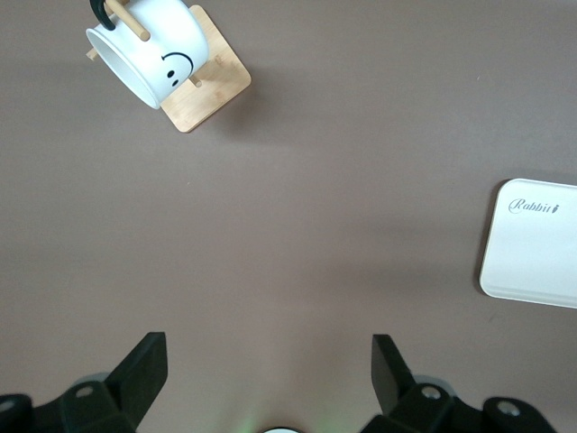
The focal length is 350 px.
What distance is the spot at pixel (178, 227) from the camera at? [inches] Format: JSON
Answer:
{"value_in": 26.1}
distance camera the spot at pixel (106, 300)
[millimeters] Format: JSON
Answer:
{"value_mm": 689}
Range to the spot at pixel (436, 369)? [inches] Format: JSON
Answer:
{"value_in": 26.8}
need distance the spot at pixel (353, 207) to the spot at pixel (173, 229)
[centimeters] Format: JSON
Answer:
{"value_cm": 34.1}
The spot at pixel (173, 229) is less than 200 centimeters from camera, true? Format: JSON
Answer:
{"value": true}
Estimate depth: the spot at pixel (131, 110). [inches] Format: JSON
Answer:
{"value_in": 25.0}
